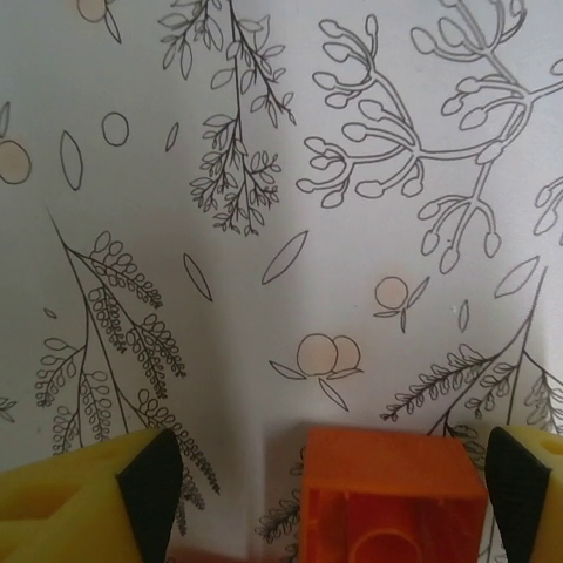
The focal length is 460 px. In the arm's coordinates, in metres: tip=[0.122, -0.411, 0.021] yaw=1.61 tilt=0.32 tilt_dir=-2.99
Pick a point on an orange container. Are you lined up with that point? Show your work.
Orange container: pixel (388, 497)
Going straight down, the gripper lands at: (333, 449)
Error right in the picture ~ 0.011 m
Error up in the picture ~ -0.004 m
Picture right, in the arm's axes = (cos(yaw), sin(yaw)) = (cos(1.61), sin(1.61)) = (-0.039, 0.999)
Picture up, in the arm's axes = (-sin(yaw), cos(yaw)) = (-0.999, -0.039)
Move = error right * picture right + error up * picture up = 0.011 * (-0.039, 0.999) + (-0.004) * (-0.999, -0.039) = (0.004, 0.011) m
Target = tip + move = (0.122, -0.411) + (0.004, 0.011) = (0.126, -0.400) m
Distance to move = sqrt(0.004**2 + 0.011**2) = 0.012 m
Lined up (within 0.02 m)? 0.012 < 0.02, so yes
